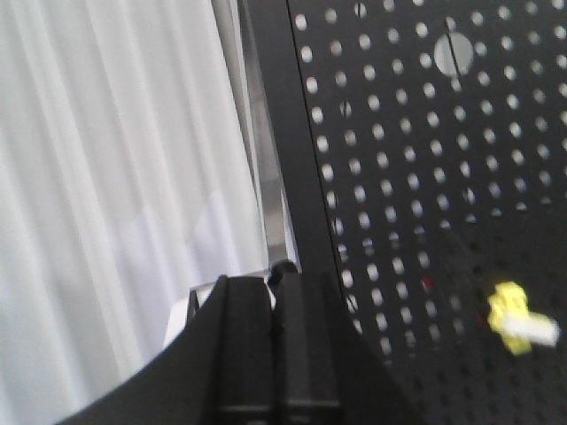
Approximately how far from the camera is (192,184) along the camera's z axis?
96.7 cm

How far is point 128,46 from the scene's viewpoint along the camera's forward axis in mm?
852

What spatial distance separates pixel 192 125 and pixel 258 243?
0.978 ft

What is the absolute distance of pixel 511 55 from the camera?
0.798ft

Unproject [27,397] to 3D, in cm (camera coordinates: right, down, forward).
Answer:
(-56.6, 47.2, 101.3)

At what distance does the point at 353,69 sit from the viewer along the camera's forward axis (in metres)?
0.23

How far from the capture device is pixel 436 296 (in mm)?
263

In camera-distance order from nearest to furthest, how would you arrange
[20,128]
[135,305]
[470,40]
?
1. [470,40]
2. [20,128]
3. [135,305]

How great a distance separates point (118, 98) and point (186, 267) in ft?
1.31

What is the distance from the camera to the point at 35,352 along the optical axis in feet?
3.28

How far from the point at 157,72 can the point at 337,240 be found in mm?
728

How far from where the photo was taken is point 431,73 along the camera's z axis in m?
0.24

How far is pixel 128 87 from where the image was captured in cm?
89.6

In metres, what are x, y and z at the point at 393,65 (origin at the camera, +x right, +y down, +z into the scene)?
(0.065, -0.070, 0.237)

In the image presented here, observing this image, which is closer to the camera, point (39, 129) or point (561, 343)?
point (561, 343)

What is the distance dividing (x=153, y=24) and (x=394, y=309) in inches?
30.47

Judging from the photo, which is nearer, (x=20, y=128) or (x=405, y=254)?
(x=405, y=254)

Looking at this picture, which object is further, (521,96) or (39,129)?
(39,129)

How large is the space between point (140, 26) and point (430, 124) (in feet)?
2.46

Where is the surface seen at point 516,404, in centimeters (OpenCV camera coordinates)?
(15.8, 13.6, 28.4)

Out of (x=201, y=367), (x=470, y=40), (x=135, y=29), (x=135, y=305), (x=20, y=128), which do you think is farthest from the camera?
(x=135, y=305)

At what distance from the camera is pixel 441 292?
263mm

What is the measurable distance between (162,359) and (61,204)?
0.99 meters
